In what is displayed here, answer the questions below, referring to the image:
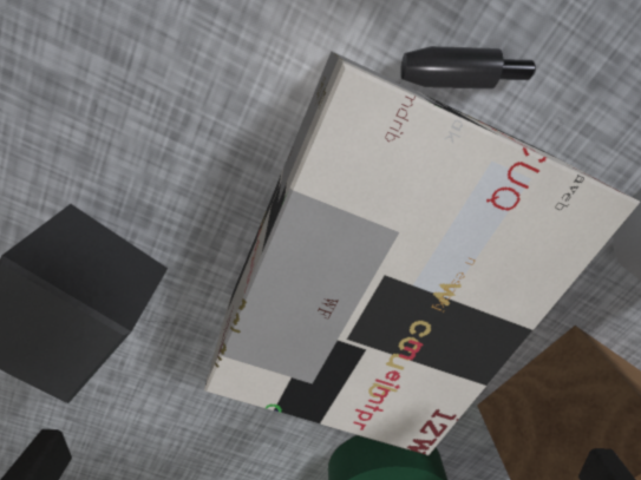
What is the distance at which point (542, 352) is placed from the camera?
0.580 ft

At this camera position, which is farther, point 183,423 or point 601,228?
point 183,423

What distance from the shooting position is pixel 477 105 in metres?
0.130

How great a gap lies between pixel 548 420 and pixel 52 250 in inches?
7.08

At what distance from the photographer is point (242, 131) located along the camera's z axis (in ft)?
0.432

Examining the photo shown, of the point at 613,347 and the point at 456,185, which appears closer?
the point at 456,185

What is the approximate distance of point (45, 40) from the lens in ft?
0.388

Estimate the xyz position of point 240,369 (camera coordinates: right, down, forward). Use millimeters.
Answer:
(-22, 36, 116)

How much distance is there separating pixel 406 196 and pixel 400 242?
1.2 centimetres

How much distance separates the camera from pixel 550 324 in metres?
0.171

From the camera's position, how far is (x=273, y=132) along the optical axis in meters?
0.132

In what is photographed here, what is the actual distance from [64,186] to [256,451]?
0.146 meters

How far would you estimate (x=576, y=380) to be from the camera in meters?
0.158

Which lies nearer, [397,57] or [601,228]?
[601,228]

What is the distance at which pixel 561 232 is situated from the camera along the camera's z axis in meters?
0.099

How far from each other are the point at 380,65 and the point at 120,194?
0.094 metres

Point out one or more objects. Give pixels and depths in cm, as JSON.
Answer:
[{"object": "box", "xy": [401, 262], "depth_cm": 10.2}, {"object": "block", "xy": [59, 303], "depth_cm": 11.3}, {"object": "cube", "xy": [580, 418], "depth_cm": 15.0}, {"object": "plug", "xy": [463, 67], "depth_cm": 11.5}]

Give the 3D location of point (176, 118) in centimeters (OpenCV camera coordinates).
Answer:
(-4.5, -3.8, 12.9)
